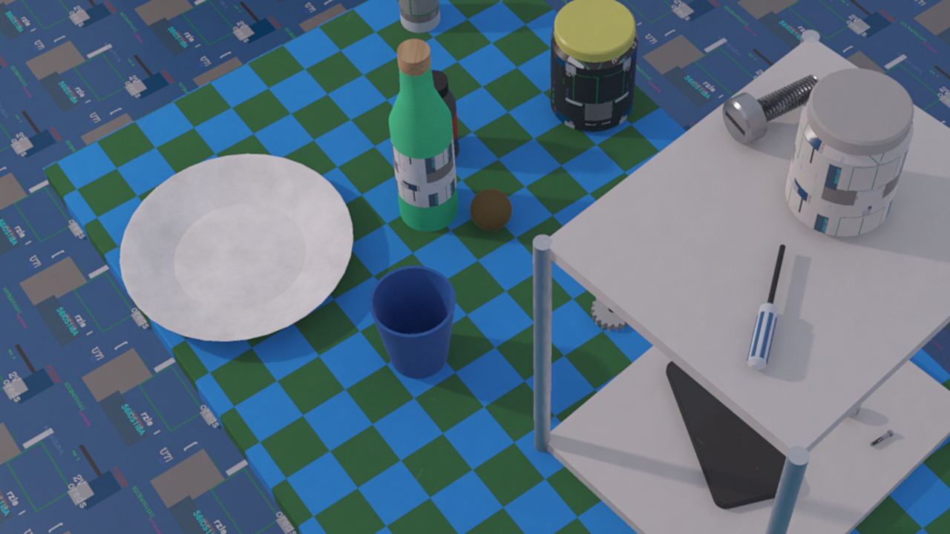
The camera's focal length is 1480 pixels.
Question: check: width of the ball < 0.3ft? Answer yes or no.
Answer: Yes.

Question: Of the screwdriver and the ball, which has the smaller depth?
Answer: The screwdriver.

